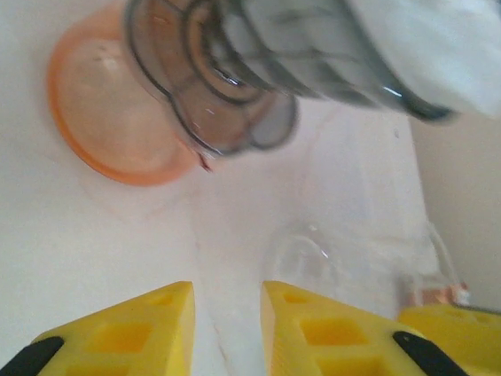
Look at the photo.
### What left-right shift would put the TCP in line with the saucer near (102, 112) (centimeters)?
7 cm left to line up with the saucer near (102, 112).

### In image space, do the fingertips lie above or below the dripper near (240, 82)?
The fingertips appear below the dripper near (240, 82) in the camera image.

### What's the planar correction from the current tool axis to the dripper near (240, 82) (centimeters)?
The in-plane displacement from the gripper axis to the dripper near (240, 82) amounts to 1 cm right and 4 cm up.

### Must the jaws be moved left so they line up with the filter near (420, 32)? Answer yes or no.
no

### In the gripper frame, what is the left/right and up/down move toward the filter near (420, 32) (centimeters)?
Aligning the claw with the filter near (420, 32) in the gripper frame takes 4 cm right and 7 cm up.

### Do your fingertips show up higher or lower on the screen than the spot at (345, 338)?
The fingertips are higher in the picture.

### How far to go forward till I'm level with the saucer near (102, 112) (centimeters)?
Approx. 13 cm.

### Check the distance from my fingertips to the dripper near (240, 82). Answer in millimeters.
About 88 mm.

